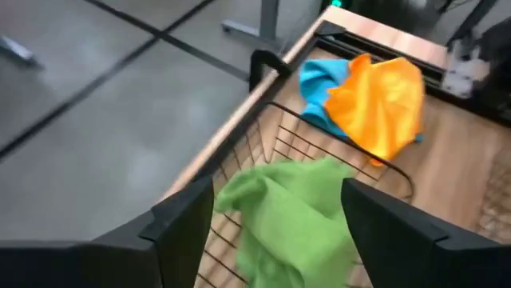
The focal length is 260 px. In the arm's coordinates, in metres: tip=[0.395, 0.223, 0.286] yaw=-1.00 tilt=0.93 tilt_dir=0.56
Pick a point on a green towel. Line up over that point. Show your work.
Green towel: at (297, 246)
Going straight down, the gripper lands at: (264, 274)
Gap right in the picture: about 0.031 m
Gap up in the picture: about 0.016 m
Picture right, in the arm's axes = (cos(yaw), sin(yaw)) = (cos(-1.00), sin(-1.00)) = (0.540, -0.841)
Picture up, in the arm's axes = (-sin(yaw), cos(yaw)) = (0.841, 0.540)
Move = gap right * picture right + gap up * picture up = 0.031 * (0.540, -0.841) + 0.016 * (0.841, 0.540) = (0.030, -0.017) m
New position = tip + move = (0.395, 0.223) + (0.030, -0.017) = (0.425, 0.206) m
Distance to move = sqrt(0.030^2 + (-0.017)^2) = 0.034 m
Lined up before moving (within 0.02 m)? 0.034 >= 0.02, so no
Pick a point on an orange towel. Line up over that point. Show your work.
Orange towel: at (373, 105)
Going straight down, the gripper lands at: (264, 274)
Gap right in the picture: about 0.198 m
Gap up in the picture: about 0.272 m
Picture right, in the arm's axes = (cos(yaw), sin(yaw)) = (cos(-1.00), sin(-1.00)) = (0.540, -0.841)
Picture up, in the arm's axes = (-sin(yaw), cos(yaw)) = (0.841, 0.540)
Move = gap right * picture right + gap up * picture up = 0.198 * (0.540, -0.841) + 0.272 * (0.841, 0.540) = (0.336, -0.020) m
New position = tip + move = (0.395, 0.223) + (0.336, -0.020) = (0.731, 0.203) m
Distance to move = sqrt(0.336^2 + (-0.020)^2) = 0.337 m
Lined up before moving (within 0.02 m)? 0.337 >= 0.02, so no
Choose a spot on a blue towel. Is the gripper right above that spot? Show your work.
Blue towel: at (325, 72)
Going straight down, the gripper lands at: (264, 274)
Gap right in the picture: about 0.123 m
Gap up in the picture: about 0.353 m
Picture right, in the arm's axes = (cos(yaw), sin(yaw)) = (cos(-1.00), sin(-1.00)) = (0.540, -0.841)
Picture up, in the arm's axes = (-sin(yaw), cos(yaw)) = (0.841, 0.540)
Move = gap right * picture right + gap up * picture up = 0.123 * (0.540, -0.841) + 0.353 * (0.841, 0.540) = (0.363, 0.087) m
New position = tip + move = (0.395, 0.223) + (0.363, 0.087) = (0.758, 0.310) m
Distance to move = sqrt(0.363^2 + 0.087^2) = 0.373 m
Lined up (within 0.02 m)? 0.373 >= 0.02, so no
